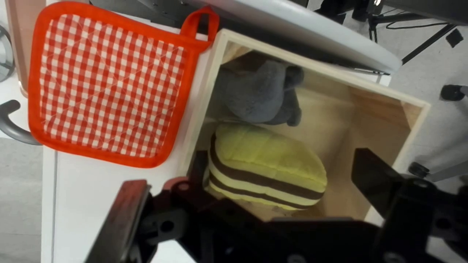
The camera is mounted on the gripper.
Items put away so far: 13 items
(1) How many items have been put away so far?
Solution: 13 items
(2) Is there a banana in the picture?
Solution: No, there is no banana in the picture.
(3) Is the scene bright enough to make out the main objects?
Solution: Yes, the lighting is bright enough to see the main objects clearly.
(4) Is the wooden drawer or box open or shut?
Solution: Open
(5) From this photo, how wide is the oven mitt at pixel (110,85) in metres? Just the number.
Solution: 0.109
